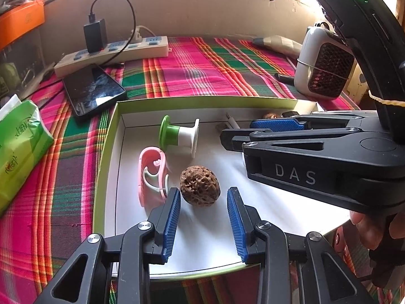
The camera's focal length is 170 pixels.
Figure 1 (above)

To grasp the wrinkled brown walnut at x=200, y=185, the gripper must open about three centimetres.
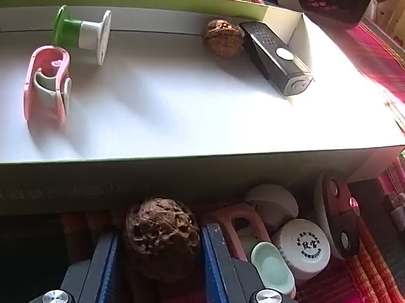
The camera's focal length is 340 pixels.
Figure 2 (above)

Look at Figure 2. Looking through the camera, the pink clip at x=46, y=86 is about seventeen centimetres away.
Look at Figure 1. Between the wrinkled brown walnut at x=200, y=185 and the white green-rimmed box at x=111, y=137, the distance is eight centimetres.
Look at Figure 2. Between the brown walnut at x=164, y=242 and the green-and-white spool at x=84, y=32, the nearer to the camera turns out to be the brown walnut.
